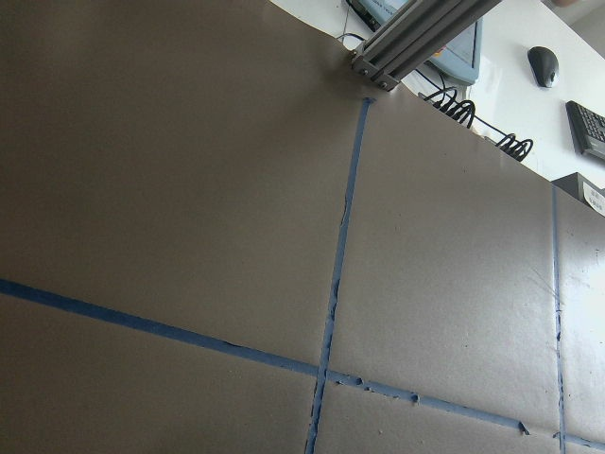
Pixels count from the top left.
What is the distance between the camera and pixel (155, 412)? Answer in inches. Round it.
=> 14
camera distance: pixel (343, 210) less than pixel (98, 101)?
=> No.
pixel (205, 233) or pixel (147, 361) nearer to camera
=> pixel (147, 361)
Measure how far pixel (155, 412) and pixel (205, 233) are from each other. Answer in inches. Round it.
=> 6
Pick the farther one: pixel (97, 337) or pixel (363, 223).
=> pixel (363, 223)
If you stretched a string from pixel (98, 101) straight to pixel (343, 210), how long would it be? Answer in inches. Round it.
=> 11
Next, the distance between pixel (147, 361) and pixel (363, 223). Answer in inches. Round it.
=> 11
